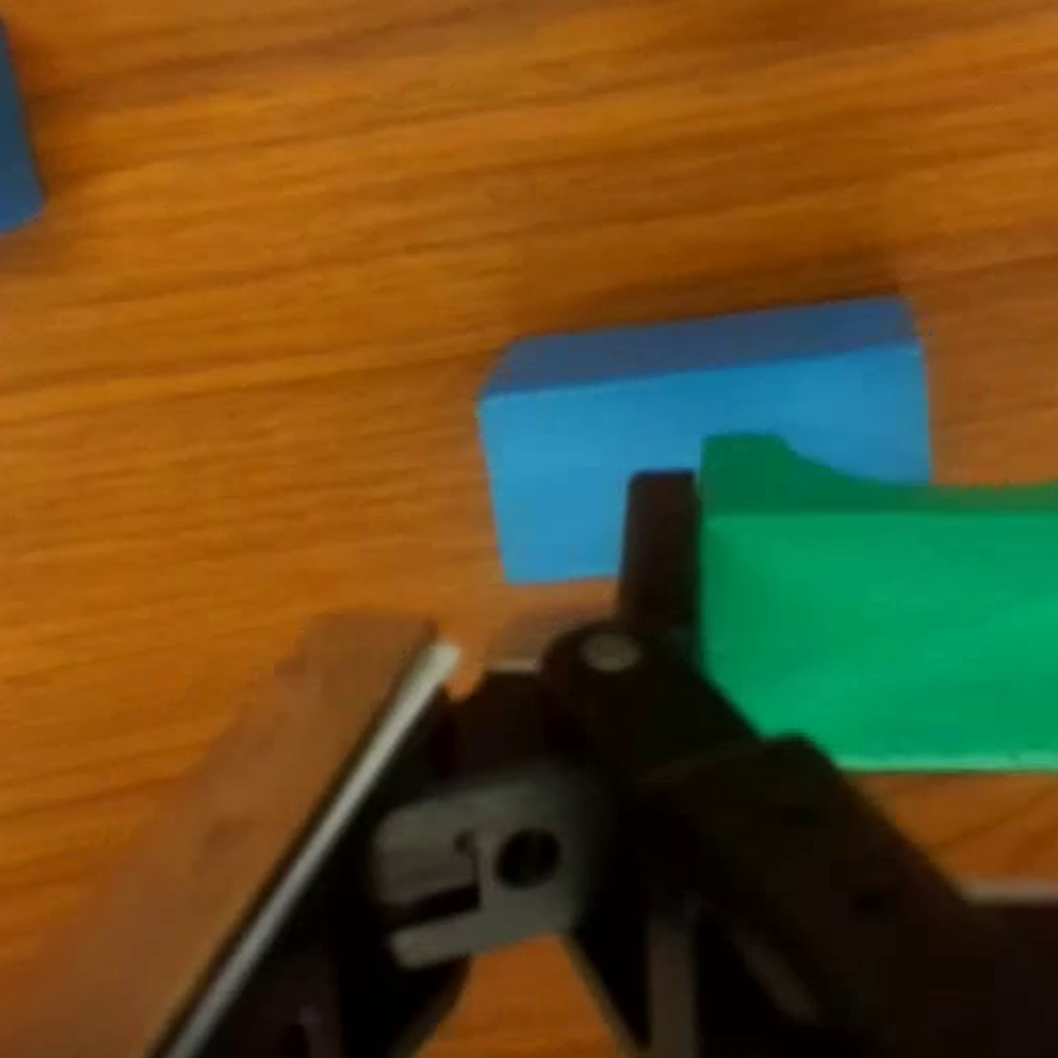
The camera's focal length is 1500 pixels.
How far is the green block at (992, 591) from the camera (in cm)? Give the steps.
Real size ≈ 3.0 cm
Opposite edges: (992, 488), (992, 768)
Size in pixels = 768 − 488 = 280 px
Depth = focal length × real size / size in pixels = 1500 × 3.0 / 280 = 16.1 cm
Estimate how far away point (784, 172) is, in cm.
22.7
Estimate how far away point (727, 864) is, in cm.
8.9
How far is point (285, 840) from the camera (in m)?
0.10
